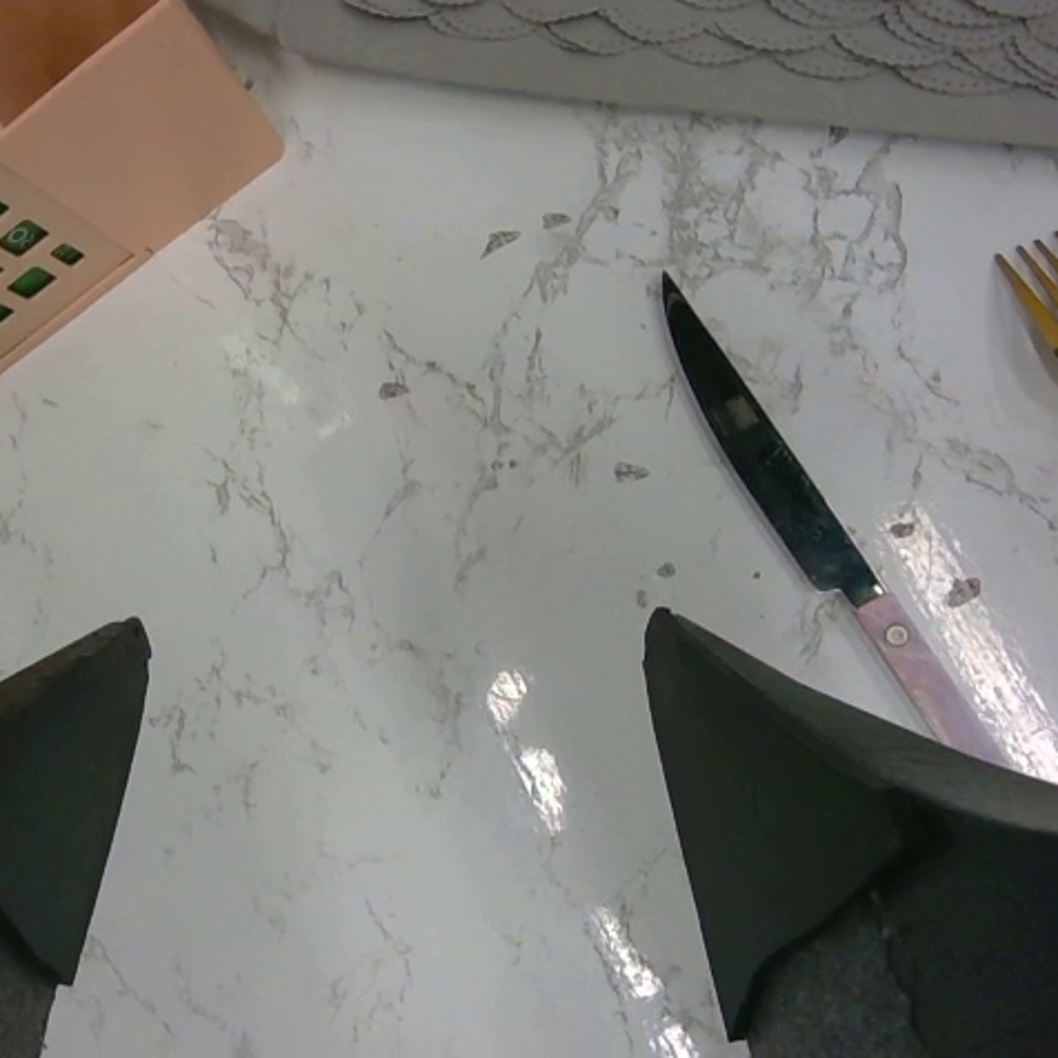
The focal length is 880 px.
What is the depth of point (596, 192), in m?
0.293
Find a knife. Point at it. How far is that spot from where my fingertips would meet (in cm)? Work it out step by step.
Where the fingertips would meet: pixel (391, 637), depth ≈ 14.9 cm
Knife: pixel (779, 492), depth ≈ 26.9 cm
Forward = object depth - fingertip depth = 26.9 - 14.9 = 12.0 cm
Right of the fingertips ≈ 11.9 cm
Down from the fingertips ≈ -3.0 cm
Straight-line distance = sqrt(forward^2 + right^2 + down^2) = sqrt(12.0^2 + 11.9^2 + (-3.0)^2) = 17.2 cm
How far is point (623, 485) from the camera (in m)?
0.285
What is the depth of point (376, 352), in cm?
30.8
